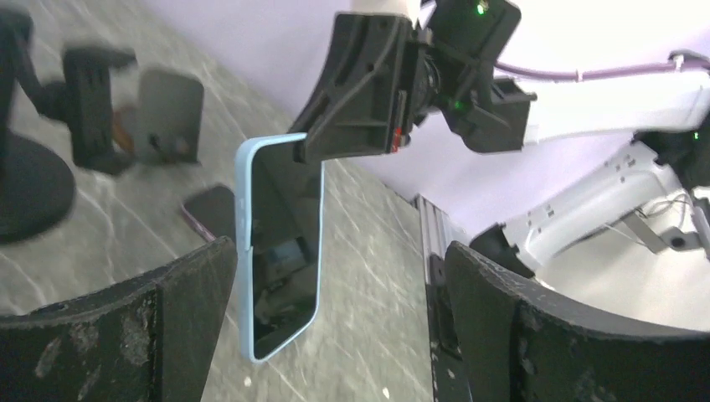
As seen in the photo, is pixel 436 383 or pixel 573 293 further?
pixel 573 293

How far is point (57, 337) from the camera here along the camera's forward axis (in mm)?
60

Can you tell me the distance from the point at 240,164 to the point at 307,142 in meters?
0.051

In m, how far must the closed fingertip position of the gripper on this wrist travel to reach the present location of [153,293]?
0.075

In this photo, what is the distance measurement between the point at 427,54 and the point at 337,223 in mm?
288

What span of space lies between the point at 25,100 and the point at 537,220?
588mm

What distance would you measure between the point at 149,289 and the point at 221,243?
0.045m

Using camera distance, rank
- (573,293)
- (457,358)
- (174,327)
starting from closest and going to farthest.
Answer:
(174,327)
(457,358)
(573,293)

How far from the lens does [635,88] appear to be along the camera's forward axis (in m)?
0.347

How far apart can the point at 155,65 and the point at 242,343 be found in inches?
18.08

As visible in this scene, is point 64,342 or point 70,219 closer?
point 64,342

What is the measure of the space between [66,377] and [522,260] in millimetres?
497

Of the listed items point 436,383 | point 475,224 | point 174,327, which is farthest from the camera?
point 475,224

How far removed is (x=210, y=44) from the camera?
68.0 centimetres

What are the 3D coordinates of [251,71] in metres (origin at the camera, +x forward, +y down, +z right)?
(0.700, -0.256, -0.199)

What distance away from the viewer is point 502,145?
35.9 cm

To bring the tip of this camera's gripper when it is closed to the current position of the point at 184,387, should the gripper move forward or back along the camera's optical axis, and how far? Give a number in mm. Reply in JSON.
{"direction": "back", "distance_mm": 44}

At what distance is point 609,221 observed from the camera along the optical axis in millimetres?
440

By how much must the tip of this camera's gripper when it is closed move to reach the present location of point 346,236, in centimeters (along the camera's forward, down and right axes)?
(38.5, 3.1, -0.6)

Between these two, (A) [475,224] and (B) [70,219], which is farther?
(A) [475,224]

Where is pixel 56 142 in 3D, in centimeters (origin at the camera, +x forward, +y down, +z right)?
(33.6, -5.7, -28.0)

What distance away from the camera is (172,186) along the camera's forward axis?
39.1 cm

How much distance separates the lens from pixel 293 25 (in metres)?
0.647

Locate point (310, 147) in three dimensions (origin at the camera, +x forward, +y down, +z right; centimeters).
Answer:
(23.4, -3.6, -2.8)

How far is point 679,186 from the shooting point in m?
0.403

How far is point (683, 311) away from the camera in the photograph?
3.775 feet

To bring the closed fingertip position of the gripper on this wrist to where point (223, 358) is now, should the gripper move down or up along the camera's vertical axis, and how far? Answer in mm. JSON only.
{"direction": "down", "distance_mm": 114}
